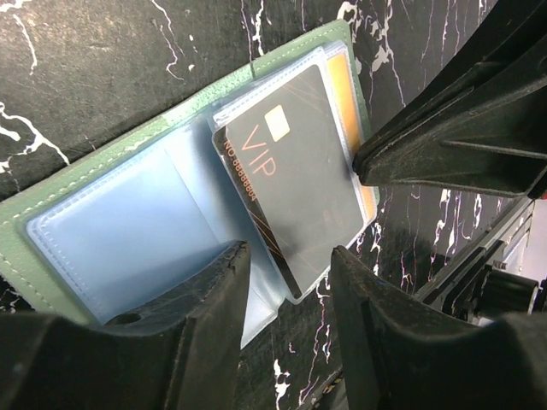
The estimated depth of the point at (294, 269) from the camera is 15.8cm.
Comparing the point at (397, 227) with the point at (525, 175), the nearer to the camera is the point at (525, 175).
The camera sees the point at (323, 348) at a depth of 22.1cm.
